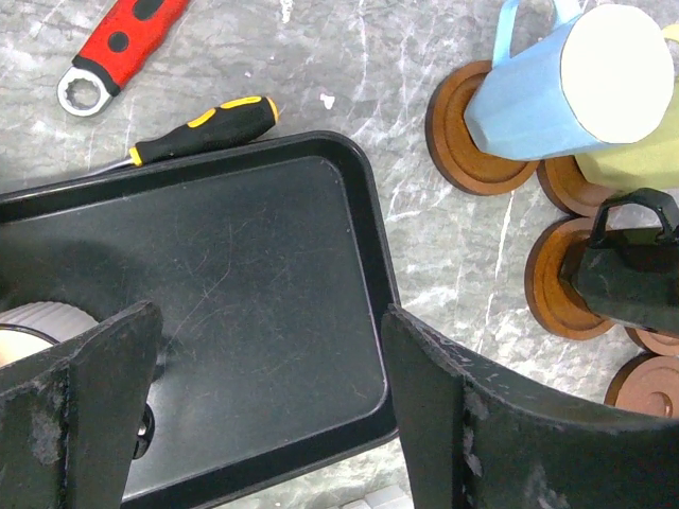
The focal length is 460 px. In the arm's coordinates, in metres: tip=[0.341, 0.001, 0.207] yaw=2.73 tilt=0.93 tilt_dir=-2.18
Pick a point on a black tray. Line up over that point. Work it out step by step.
Black tray: at (231, 233)
Spot straight below the gripper: (212, 284)
Offset right in the picture ≈ 0.013 m
Offset up in the picture ≈ 0.037 m
Picture right, in the arm's axes = (cos(yaw), sin(yaw)) = (cos(2.73), sin(2.73)) = (-0.916, 0.400)
Picture up, in the arm's axes = (-sin(yaw), cos(yaw)) = (-0.400, -0.916)
Move = offset right * picture right + offset up * picture up = 0.013 * (-0.916, 0.400) + 0.037 * (-0.400, -0.916) = (-0.027, -0.029) m
Goal = tip + move = (0.341, 0.001) + (-0.027, -0.029) = (0.314, -0.028) m
Length of the move = sqrt((-0.027)^2 + (-0.029)^2) = 0.040 m
Already lined up (within 0.02 m)? 0.040 >= 0.02, so no
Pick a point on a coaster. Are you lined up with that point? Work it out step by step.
Coaster: at (562, 315)
Spot straight below the gripper: (212, 284)
Offset right in the picture ≈ 0.304 m
Offset up in the picture ≈ -0.028 m
Picture right, in the arm's axes = (cos(yaw), sin(yaw)) = (cos(2.73), sin(2.73)) = (-0.916, 0.400)
Picture up, in the arm's axes = (-sin(yaw), cos(yaw)) = (-0.400, -0.916)
Move = offset right * picture right + offset up * picture up = 0.304 * (-0.916, 0.400) + (-0.028) * (-0.400, -0.916) = (-0.267, 0.147) m
Goal = tip + move = (0.341, 0.001) + (-0.267, 0.147) = (0.074, 0.148) m
Length of the move = sqrt((-0.267)^2 + 0.147^2) = 0.305 m
Lined up (within 0.02 m)? 0.305 >= 0.02, so no
